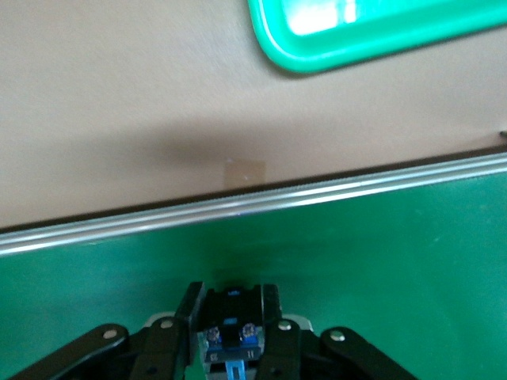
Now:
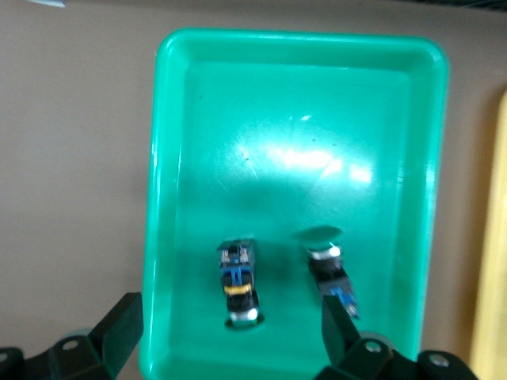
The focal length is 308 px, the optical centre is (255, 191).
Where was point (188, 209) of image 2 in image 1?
out of view
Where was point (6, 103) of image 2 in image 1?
out of view
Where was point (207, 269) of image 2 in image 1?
out of view
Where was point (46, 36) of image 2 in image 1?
out of view
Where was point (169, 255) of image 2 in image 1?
out of view
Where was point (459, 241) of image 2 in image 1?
out of view
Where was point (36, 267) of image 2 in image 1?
out of view
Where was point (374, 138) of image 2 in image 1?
out of view
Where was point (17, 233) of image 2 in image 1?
out of view
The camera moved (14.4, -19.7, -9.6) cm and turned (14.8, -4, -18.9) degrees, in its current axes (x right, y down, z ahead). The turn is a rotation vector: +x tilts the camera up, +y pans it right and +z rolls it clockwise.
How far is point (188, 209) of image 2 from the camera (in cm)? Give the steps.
In image 1: out of view, so can't triangulate
Depth ≈ 29.5 cm
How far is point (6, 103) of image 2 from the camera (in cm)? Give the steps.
In image 1: out of view, so can't triangulate
Depth ≈ 30.5 cm
